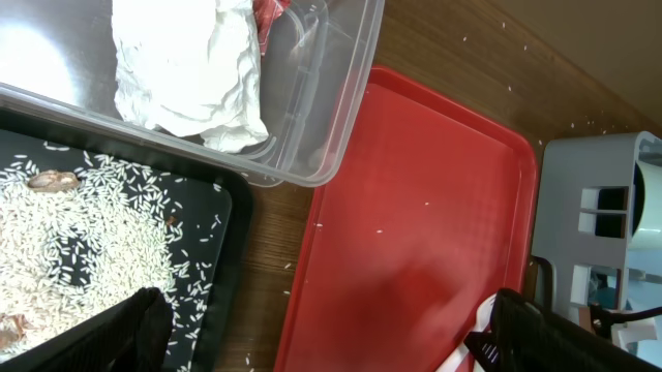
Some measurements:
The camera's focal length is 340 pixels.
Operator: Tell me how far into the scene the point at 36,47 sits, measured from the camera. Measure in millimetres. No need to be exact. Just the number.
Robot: 226
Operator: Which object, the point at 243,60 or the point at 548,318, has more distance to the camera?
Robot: point at 243,60
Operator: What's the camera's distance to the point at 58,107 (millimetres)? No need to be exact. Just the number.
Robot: 191
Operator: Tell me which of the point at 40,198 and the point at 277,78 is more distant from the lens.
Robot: point at 277,78
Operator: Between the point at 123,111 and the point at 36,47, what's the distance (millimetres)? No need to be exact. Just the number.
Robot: 71
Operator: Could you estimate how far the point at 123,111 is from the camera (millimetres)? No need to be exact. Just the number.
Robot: 230
